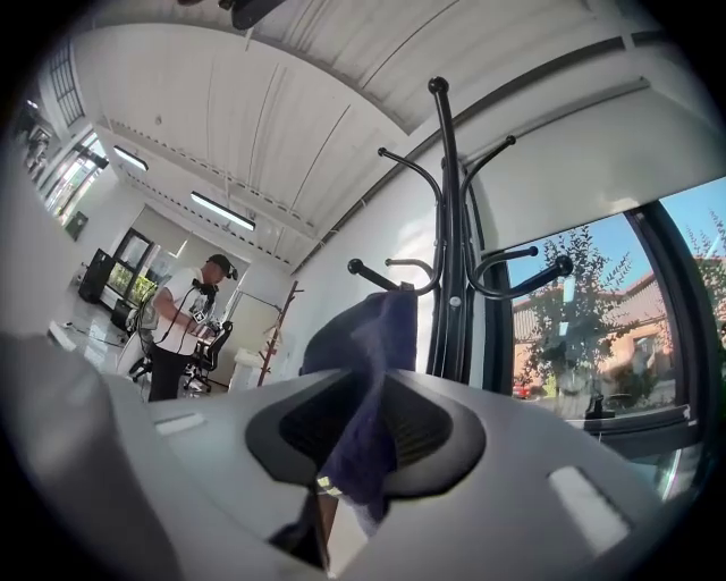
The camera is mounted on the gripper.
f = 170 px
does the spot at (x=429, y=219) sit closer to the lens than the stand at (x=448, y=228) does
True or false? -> false
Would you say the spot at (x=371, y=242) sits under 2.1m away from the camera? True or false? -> true
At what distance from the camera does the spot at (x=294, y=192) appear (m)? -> 1.87
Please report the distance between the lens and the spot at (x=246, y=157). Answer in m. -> 1.45
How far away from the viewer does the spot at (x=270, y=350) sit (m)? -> 1.14
